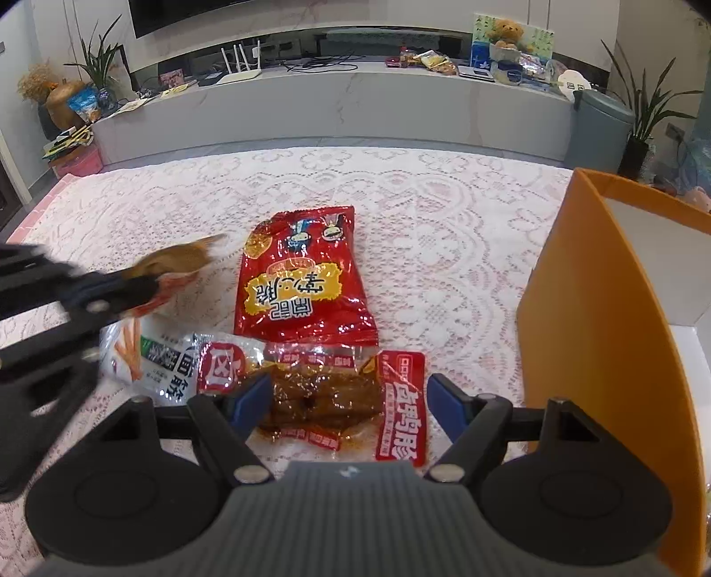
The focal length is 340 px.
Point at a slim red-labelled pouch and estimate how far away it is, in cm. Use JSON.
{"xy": [300, 287], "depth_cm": 20.5}
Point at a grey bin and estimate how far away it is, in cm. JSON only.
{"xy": [603, 121], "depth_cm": 82.8}
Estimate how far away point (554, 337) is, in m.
0.146
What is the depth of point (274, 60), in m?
1.241
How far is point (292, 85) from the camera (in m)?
1.156
